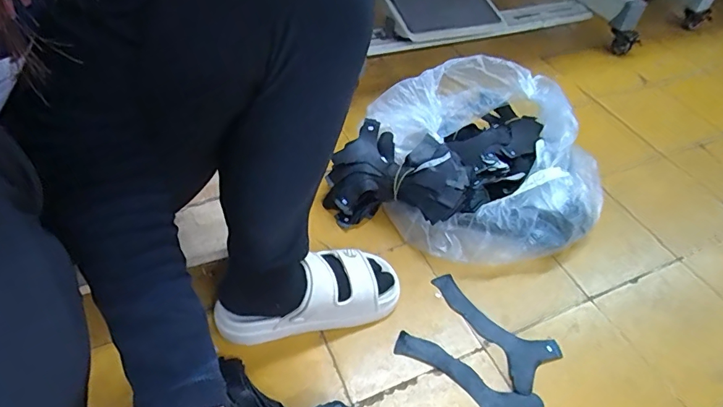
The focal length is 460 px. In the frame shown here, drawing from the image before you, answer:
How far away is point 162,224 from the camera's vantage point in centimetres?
33.8

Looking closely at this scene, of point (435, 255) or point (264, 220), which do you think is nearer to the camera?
point (264, 220)

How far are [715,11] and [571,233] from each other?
0.746 meters

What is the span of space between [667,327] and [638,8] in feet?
2.253

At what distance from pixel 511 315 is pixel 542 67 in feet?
2.153

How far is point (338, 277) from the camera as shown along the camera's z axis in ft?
1.971

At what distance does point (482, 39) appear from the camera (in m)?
1.071

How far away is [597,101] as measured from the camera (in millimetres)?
974

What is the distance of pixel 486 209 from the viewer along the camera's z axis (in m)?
0.688

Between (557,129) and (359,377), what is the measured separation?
1.538 feet

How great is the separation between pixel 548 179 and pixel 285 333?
43.6 centimetres

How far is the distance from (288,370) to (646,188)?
0.763 meters

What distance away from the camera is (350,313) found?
602mm

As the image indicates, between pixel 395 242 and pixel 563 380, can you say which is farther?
pixel 395 242

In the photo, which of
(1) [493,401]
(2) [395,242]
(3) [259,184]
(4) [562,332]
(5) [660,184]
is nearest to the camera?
(3) [259,184]

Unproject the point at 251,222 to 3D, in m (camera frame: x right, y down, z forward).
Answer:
(-0.110, 0.019, 0.461)

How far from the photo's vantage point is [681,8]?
1.146 metres

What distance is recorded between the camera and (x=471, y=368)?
60.1 cm

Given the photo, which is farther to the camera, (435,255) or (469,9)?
(469,9)

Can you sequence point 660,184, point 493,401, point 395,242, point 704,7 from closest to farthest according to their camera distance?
point 493,401, point 395,242, point 660,184, point 704,7

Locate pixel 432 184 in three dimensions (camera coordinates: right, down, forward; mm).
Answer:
(107, -29, 694)

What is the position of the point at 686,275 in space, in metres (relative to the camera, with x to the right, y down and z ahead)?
(0.504, 0.112, 0.709)

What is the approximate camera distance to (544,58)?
1.090m
